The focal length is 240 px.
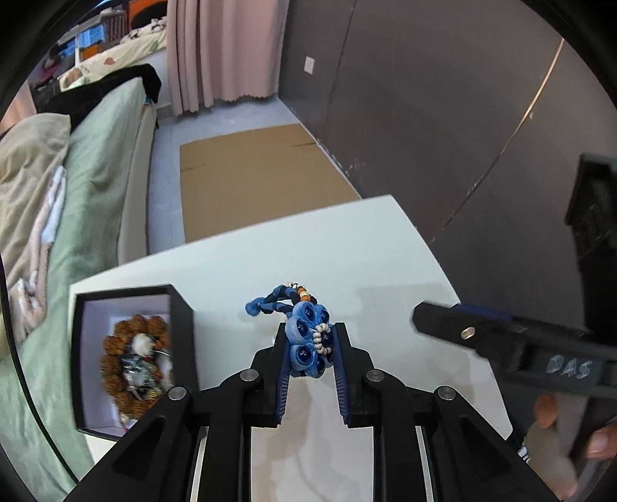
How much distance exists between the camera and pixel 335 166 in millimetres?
1008

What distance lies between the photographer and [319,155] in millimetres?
1037

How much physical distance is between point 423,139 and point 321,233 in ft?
1.771

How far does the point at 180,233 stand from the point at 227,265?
0.650 metres

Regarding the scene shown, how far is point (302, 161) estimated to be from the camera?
3.273 feet

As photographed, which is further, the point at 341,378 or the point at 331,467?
the point at 331,467

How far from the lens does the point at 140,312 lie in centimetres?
17.4

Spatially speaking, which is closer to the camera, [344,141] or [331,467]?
[331,467]

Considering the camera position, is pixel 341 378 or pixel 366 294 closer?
pixel 341 378

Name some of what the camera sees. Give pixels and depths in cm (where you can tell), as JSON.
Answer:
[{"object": "open black jewelry box", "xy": [131, 359], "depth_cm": 14.6}, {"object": "blue fabric bracelet", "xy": [305, 340]}, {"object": "dark wall", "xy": [444, 97], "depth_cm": 42.2}, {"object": "white table", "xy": [347, 251], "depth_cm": 25.1}]

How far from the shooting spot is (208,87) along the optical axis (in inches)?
39.52

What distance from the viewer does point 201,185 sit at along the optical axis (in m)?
0.858

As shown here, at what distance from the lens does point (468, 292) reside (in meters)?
0.567

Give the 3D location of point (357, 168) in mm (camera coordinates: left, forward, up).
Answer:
(-192, 891, 403)

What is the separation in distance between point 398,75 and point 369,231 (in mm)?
633

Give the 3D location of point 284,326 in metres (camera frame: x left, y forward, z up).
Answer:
(0.012, 0.113, -0.028)

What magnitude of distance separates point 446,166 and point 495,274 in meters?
0.311

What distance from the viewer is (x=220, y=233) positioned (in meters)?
0.765
